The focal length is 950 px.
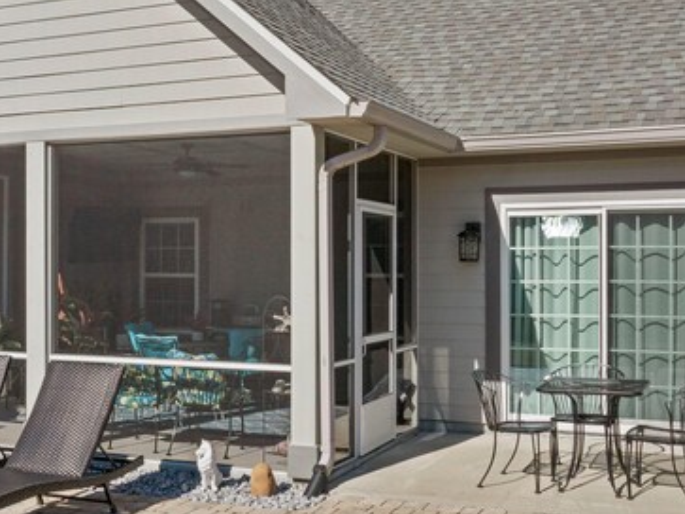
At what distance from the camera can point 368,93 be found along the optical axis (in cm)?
769

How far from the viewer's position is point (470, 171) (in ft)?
30.4

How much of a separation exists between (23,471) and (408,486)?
9.08 ft

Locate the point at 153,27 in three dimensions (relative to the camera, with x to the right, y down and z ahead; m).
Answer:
(-1.52, -1.84, 7.56)

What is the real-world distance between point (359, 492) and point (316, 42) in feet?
12.3

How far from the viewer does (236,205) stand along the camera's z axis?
24.7ft

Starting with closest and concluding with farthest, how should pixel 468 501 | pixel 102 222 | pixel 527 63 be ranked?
pixel 468 501
pixel 102 222
pixel 527 63

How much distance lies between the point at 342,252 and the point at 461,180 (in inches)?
87.4

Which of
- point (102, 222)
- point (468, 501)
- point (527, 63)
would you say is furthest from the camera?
point (527, 63)

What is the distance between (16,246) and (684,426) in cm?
614

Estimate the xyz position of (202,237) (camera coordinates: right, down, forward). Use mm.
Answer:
(-1135, -161, 7672)

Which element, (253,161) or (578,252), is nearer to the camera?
(253,161)

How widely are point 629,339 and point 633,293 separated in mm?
418

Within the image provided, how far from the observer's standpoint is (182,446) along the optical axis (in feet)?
25.5

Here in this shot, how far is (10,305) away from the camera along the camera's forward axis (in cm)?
884

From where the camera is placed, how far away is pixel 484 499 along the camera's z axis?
680 cm

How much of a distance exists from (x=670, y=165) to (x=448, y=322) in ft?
8.25

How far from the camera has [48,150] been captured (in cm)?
805

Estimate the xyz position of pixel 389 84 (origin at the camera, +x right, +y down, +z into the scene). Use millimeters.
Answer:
(472, -1735, 9530)

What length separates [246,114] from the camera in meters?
7.24

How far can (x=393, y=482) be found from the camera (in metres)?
7.24

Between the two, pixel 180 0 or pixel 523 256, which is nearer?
pixel 180 0

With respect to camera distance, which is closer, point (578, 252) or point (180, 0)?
point (180, 0)
